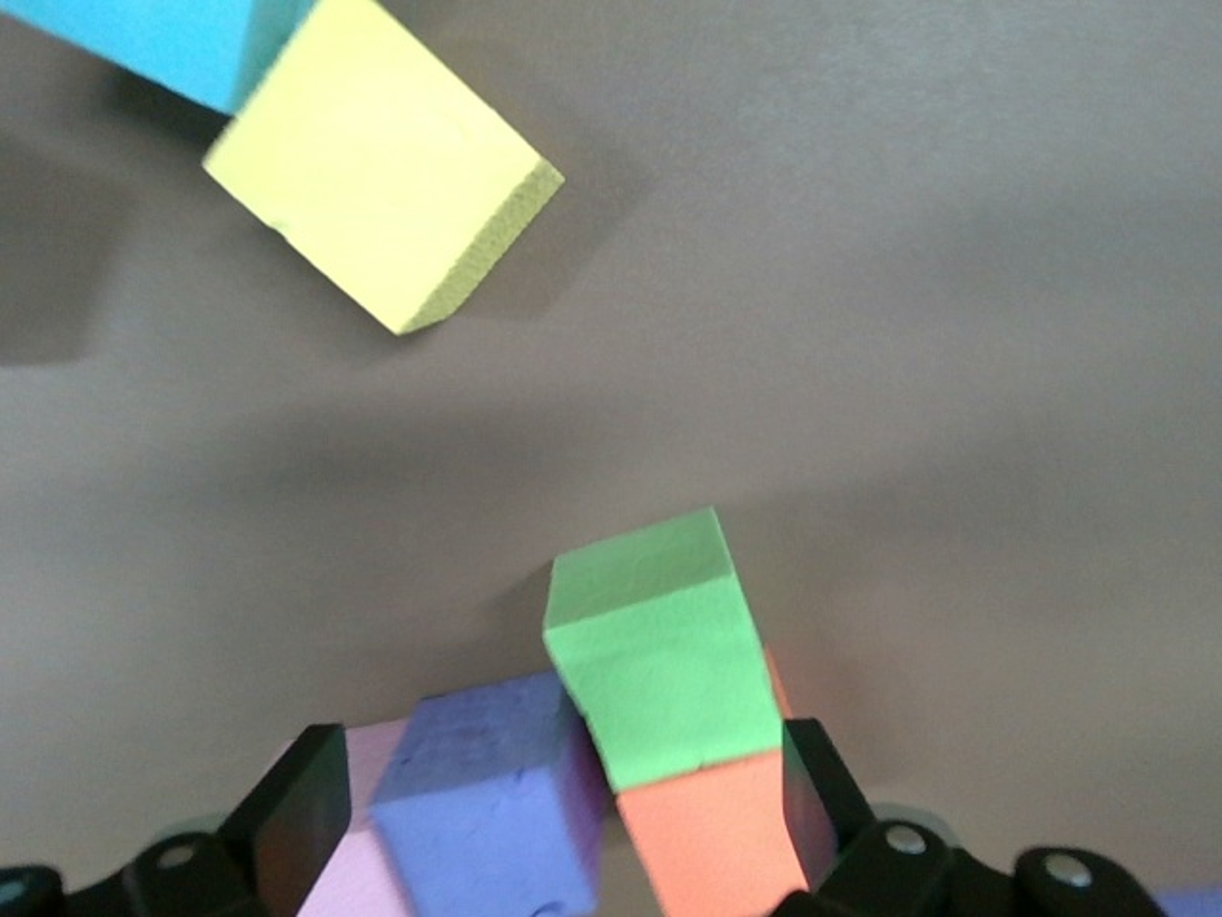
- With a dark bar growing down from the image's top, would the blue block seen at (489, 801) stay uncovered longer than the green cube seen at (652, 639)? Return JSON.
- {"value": "yes"}
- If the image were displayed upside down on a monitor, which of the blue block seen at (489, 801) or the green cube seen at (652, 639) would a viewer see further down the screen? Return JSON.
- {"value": "the green cube"}
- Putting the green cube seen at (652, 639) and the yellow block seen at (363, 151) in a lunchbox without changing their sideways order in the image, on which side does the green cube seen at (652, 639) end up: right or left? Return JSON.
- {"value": "right"}
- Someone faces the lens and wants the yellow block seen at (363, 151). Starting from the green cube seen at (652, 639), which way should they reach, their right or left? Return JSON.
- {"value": "right"}
